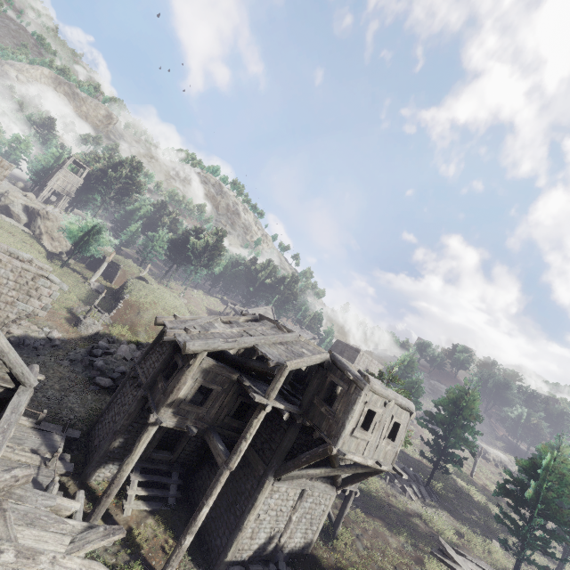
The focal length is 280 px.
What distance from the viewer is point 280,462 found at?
12.4 metres

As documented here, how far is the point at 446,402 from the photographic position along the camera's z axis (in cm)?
2802

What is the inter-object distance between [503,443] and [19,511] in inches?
3578

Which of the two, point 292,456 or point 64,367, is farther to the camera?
point 64,367

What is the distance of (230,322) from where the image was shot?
1731cm

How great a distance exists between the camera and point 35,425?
1294 cm

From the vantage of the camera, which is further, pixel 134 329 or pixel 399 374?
pixel 399 374

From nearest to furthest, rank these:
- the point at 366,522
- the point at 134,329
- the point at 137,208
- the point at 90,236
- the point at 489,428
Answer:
the point at 366,522 → the point at 134,329 → the point at 90,236 → the point at 137,208 → the point at 489,428

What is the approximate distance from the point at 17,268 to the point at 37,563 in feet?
51.7

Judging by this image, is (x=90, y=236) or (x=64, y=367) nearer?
(x=64, y=367)

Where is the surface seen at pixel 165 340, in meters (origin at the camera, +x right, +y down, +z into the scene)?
(-5.53, 2.57, 13.16)

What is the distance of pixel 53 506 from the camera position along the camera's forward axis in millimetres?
7324

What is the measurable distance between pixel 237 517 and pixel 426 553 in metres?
14.0

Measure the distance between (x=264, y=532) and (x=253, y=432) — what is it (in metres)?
5.10

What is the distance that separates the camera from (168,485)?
565 inches

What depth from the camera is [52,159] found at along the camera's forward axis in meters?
62.0

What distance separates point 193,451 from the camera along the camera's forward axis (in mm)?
15461

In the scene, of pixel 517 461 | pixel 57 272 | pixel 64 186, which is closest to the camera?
pixel 517 461

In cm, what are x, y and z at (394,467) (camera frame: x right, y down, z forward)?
(520, 861, 1348)

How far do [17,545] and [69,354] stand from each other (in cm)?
1689

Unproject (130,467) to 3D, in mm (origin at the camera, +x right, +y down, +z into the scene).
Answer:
(-6184, 7289, 11406)

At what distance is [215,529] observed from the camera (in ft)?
41.9

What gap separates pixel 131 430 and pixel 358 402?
1063 centimetres
